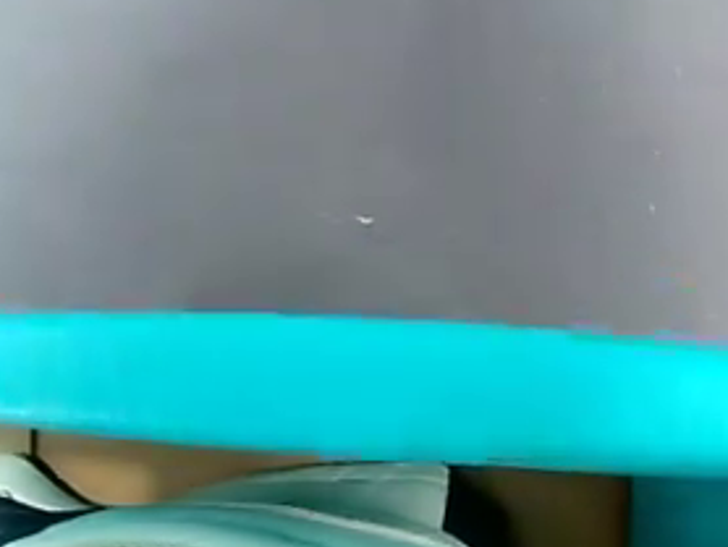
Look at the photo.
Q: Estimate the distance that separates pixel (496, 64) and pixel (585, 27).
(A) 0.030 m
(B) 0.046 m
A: B
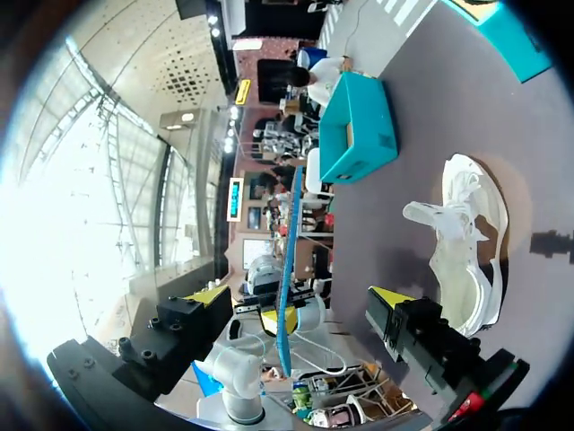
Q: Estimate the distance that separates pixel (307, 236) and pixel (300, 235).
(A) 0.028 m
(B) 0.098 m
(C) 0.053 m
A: B
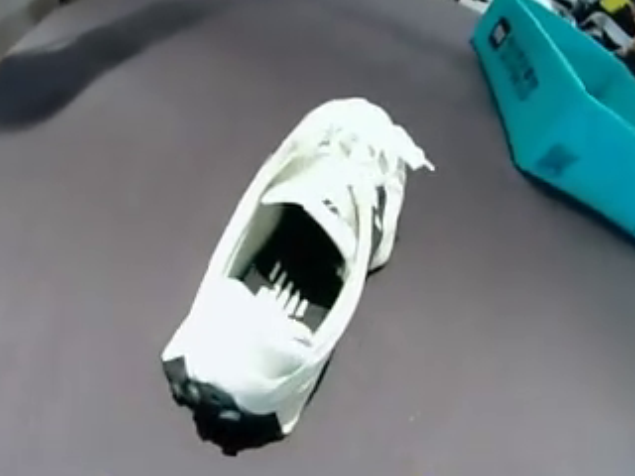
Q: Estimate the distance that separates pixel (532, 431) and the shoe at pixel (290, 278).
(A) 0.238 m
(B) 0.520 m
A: A
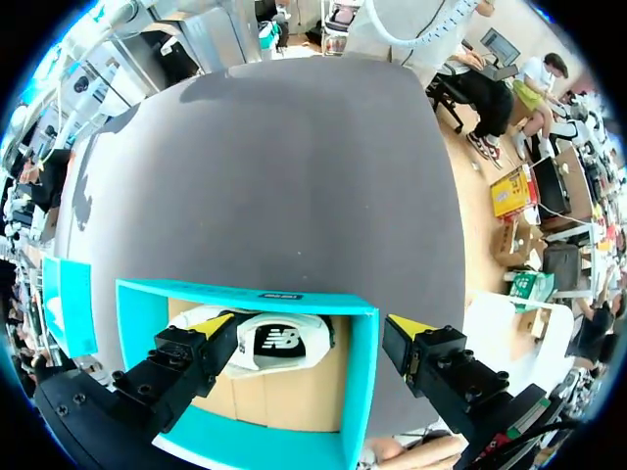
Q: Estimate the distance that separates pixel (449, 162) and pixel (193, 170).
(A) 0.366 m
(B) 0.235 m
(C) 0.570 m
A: C
